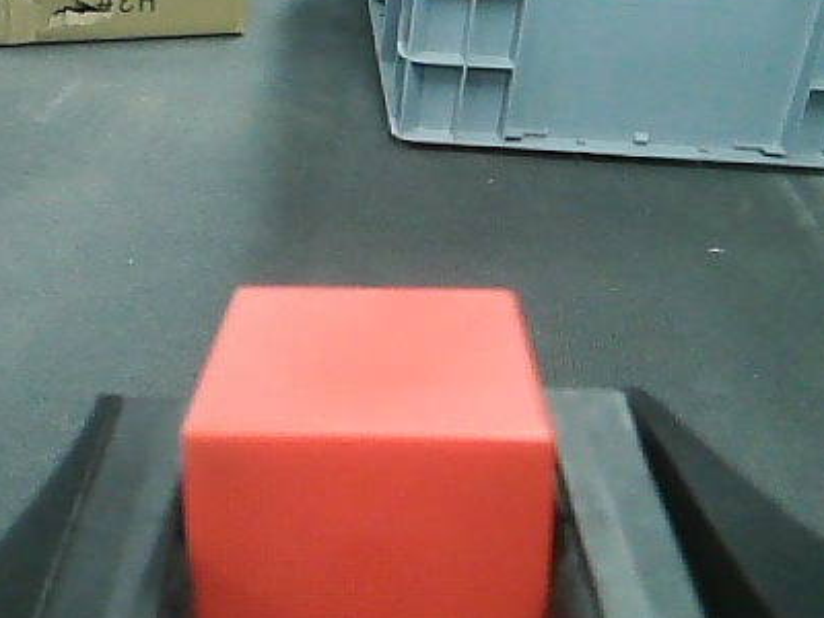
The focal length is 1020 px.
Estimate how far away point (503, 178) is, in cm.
75.6
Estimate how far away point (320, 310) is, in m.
0.110
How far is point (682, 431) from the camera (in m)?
0.098
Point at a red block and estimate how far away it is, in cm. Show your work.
Position in the image: (369, 441)
Edges: (186, 499), (553, 499)
Apparent size = 553 − 186 = 367 px
Real size ≈ 3.2 cm
Depth = focal length × real size ÷ apparent size = 1020 × 3.2 ÷ 367 = 8.9 cm
